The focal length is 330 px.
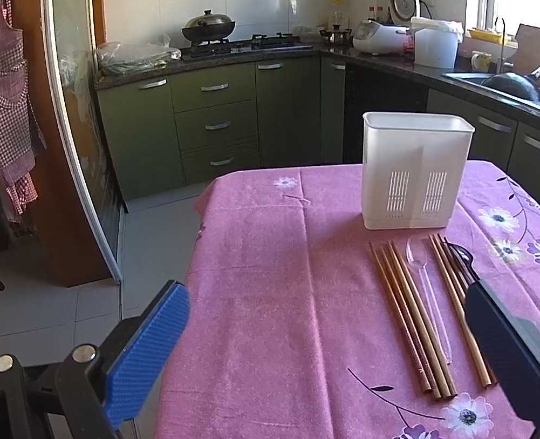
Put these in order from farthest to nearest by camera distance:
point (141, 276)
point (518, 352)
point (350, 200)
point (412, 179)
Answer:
point (141, 276)
point (350, 200)
point (412, 179)
point (518, 352)

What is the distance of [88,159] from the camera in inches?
51.81

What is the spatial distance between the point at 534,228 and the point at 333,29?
6.491 ft

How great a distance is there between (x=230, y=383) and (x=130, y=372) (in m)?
0.241

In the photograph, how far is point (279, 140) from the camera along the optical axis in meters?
1.982

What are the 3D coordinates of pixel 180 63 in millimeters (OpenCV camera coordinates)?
(-496, -800, 1572)

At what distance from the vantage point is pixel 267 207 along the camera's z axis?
53.7 centimetres

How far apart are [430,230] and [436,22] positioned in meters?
1.141

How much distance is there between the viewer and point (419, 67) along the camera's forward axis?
1.174 m

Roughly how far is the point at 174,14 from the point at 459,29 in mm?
1710

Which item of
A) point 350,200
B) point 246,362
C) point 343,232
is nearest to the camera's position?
point 246,362

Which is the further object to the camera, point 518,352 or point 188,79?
point 188,79

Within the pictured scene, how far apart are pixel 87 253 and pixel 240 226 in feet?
3.701

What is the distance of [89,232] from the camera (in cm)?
124.8

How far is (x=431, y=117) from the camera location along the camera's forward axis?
0.406m

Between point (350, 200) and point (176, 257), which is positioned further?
point (176, 257)

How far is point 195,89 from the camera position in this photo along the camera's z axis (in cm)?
164.2

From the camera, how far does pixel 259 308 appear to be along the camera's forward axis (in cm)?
36.9

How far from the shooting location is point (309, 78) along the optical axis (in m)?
1.804

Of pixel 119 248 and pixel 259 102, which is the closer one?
pixel 119 248

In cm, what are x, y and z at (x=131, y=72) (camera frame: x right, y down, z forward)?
(-76.4, -74.5, 152.9)

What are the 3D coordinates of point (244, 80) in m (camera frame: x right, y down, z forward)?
(-0.156, -0.747, 1.699)

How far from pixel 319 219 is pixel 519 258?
30.7cm
